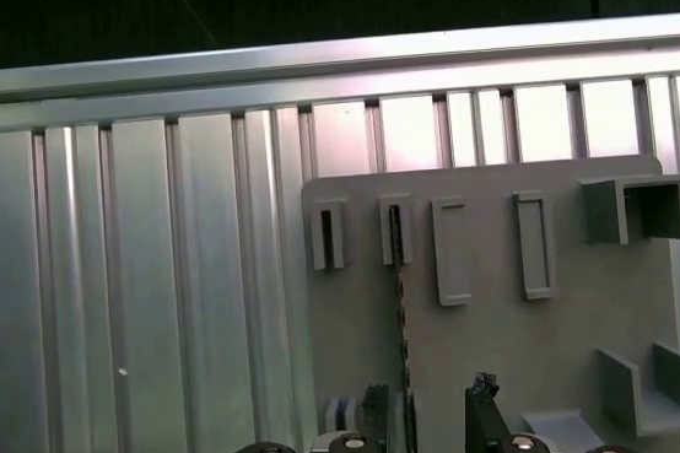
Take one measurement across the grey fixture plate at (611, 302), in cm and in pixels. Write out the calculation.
Physical size ≈ 20.6 cm
Edge pixels: (313, 338), (674, 312)
Size in the image = √((674 − 313)² + (338 − 312)²) = 362 px
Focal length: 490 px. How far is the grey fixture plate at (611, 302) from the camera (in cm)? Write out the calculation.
Distance from the camera = focal length × physical size / size in the image = 490 × 20.6 / 362 = 27.9 cm
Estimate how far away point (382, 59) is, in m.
0.284
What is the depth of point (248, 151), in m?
0.284
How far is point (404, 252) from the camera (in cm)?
25.4
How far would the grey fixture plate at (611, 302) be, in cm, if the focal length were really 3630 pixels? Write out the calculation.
Distance from the camera = focal length × physical size / size in the image = 3630 × 20.6 / 362 = 206.6 cm
